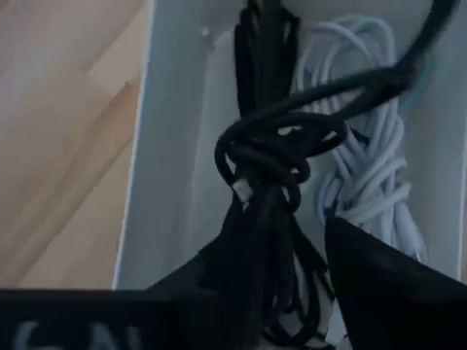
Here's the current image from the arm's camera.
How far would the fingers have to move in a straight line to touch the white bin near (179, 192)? ~3.4 in
